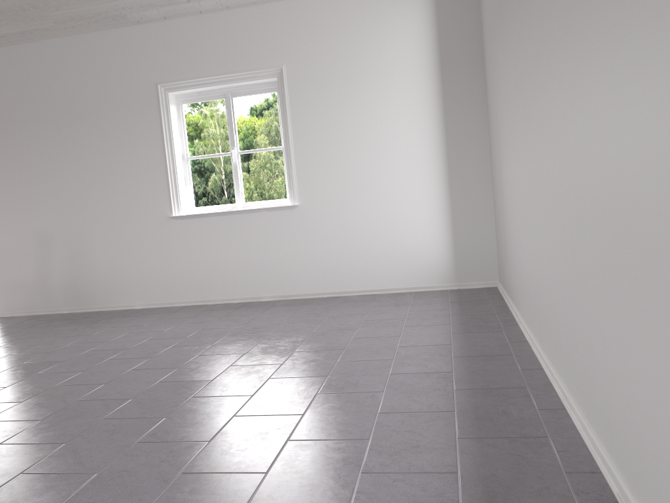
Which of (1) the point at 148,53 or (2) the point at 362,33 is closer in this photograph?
(2) the point at 362,33

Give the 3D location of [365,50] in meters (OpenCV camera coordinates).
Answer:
(0.26, -1.73, 5.00)

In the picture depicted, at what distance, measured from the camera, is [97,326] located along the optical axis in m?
4.86

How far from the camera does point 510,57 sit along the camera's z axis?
3.17 meters

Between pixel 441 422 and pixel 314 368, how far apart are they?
999 mm

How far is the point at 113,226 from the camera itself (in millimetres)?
5597

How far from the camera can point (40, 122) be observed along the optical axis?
222 inches

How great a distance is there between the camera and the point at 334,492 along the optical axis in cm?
171

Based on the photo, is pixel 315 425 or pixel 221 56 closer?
pixel 315 425

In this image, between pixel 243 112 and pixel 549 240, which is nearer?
pixel 549 240

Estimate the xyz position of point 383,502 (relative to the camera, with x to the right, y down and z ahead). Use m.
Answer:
(0.14, 0.70, 1.63)

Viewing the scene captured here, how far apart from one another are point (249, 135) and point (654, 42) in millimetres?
4658

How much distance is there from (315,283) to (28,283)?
9.68ft

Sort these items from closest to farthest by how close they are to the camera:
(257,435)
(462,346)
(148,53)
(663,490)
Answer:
1. (663,490)
2. (257,435)
3. (462,346)
4. (148,53)

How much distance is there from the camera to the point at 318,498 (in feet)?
5.53

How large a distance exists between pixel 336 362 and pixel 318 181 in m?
2.42

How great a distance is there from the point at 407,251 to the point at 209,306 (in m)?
1.88

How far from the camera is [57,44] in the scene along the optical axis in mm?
5516

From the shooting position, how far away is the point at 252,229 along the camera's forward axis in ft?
17.5

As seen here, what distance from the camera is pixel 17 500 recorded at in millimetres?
1852

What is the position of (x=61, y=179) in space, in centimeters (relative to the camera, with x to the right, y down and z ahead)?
(-266, -70, 565)

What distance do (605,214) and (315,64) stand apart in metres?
3.99

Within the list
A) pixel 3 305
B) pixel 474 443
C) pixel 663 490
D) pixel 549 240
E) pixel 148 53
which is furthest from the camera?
pixel 3 305
